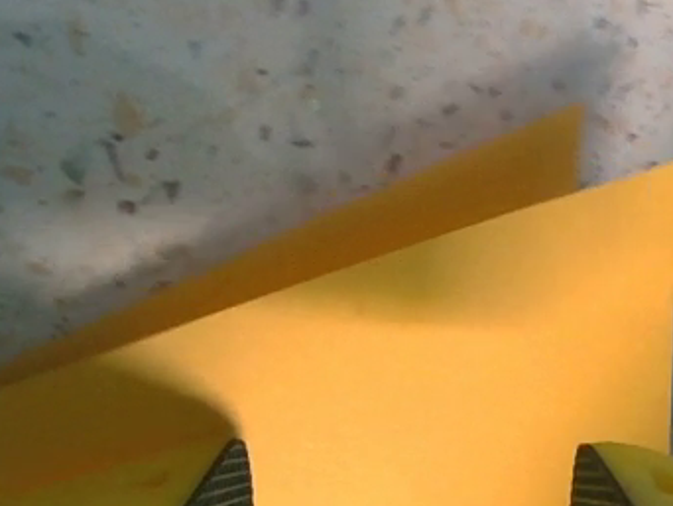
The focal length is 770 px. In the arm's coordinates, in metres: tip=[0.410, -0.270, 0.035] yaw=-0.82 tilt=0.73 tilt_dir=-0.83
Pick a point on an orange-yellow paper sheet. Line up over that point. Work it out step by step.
Orange-yellow paper sheet: pixel (410, 392)
Where the gripper would land: (355, 428)
Offset right in the image: about 0.009 m
Offset up in the image: about 0.001 m
Image right, in the arm's axes = (cos(yaw), sin(yaw)) = (cos(-0.82), sin(-0.82)) = (0.682, -0.731)
Image up, in the arm's axes = (-sin(yaw), cos(yaw)) = (0.731, 0.682)
Move = offset right * image right + offset up * image up = 0.009 * (0.682, -0.731) + 0.001 * (0.731, 0.682) = (0.007, -0.006) m
New position = tip + move = (0.410, -0.270) + (0.007, -0.006) = (0.417, -0.276) m
Distance to move = sqrt(0.007^2 + (-0.006)^2) = 0.009 m
Lined up to begin with (within 0.02 m)? 0.009 < 0.02, so yes
